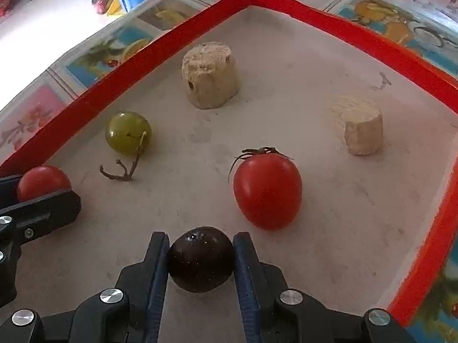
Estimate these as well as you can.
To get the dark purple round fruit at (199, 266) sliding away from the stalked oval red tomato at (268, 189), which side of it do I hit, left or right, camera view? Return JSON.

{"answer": "right"}

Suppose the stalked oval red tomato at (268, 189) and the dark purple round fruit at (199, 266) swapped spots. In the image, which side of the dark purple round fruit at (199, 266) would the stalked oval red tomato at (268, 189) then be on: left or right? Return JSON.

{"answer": "left"}

